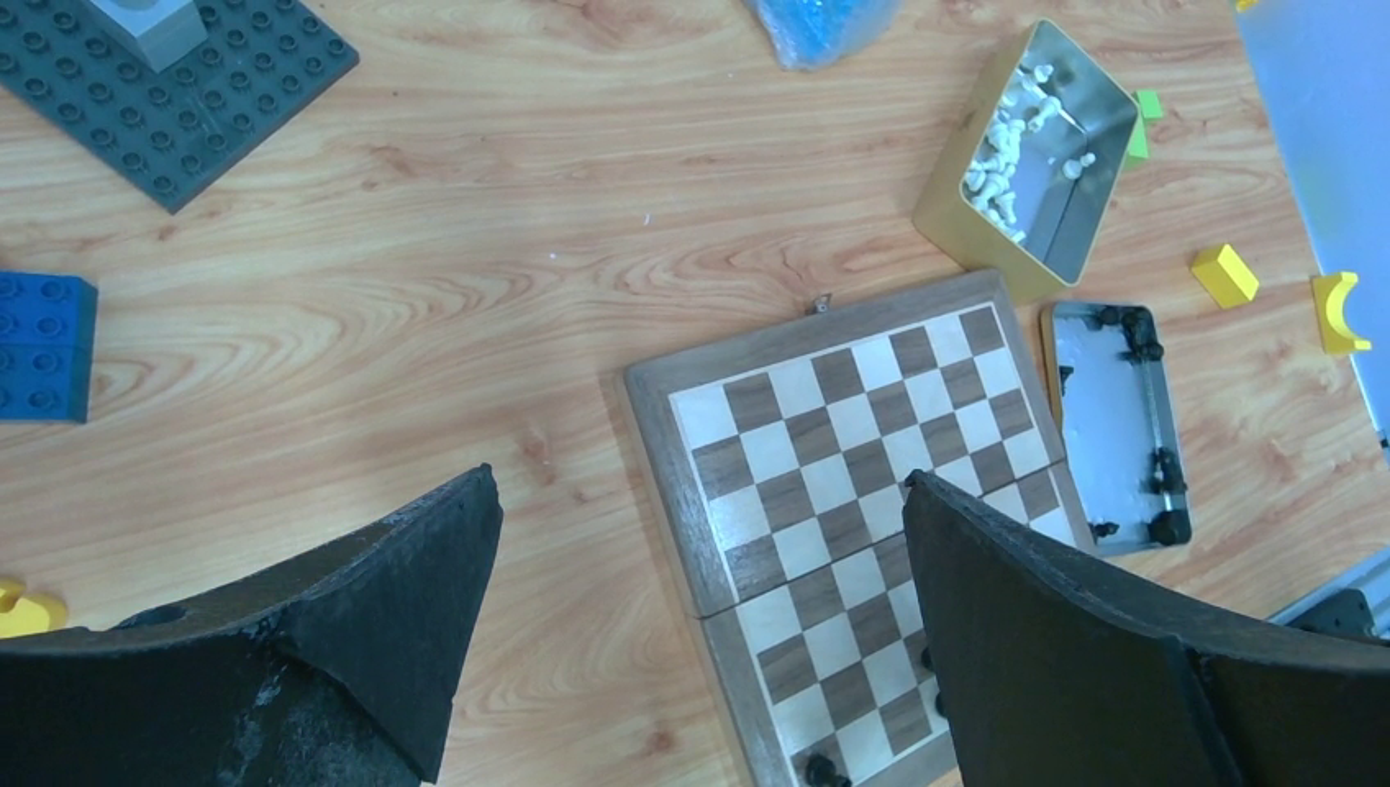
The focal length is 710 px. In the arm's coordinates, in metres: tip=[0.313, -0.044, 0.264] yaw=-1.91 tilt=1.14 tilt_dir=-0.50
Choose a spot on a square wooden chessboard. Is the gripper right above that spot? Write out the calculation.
Square wooden chessboard: pixel (794, 413)
Where the gripper would land: (545, 526)
Offset right in the picture ~ 0.138 m
Offset up in the picture ~ 0.068 m
Picture right, in the arm's axes = (cos(yaw), sin(yaw)) = (cos(-1.91), sin(-1.91)) = (-0.333, -0.943)
Picture up, in the arm's axes = (-sin(yaw), cos(yaw)) = (0.943, -0.333)
Move = offset right * picture right + offset up * picture up = 0.138 * (-0.333, -0.943) + 0.068 * (0.943, -0.333) = (0.018, -0.153) m
Goal = tip + move = (0.313, -0.044) + (0.018, -0.153) = (0.331, -0.197) m
Length of the move = sqrt(0.018**2 + (-0.153)**2) = 0.154 m
Lined up (within 0.02 m)? 0.154 >= 0.02, so no
